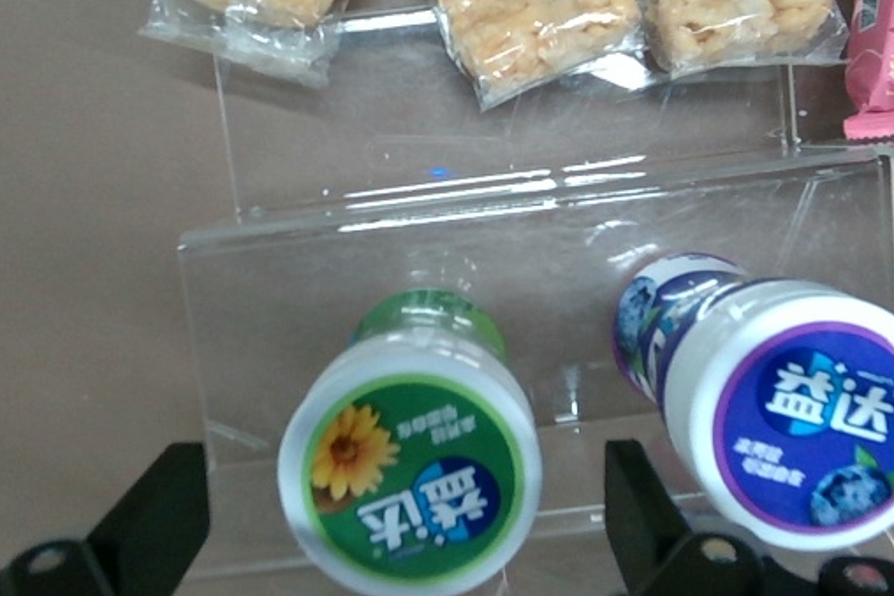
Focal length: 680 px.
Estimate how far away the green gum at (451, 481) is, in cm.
14.3
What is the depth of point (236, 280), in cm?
22.5
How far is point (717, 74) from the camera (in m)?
0.302
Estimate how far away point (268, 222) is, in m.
0.308
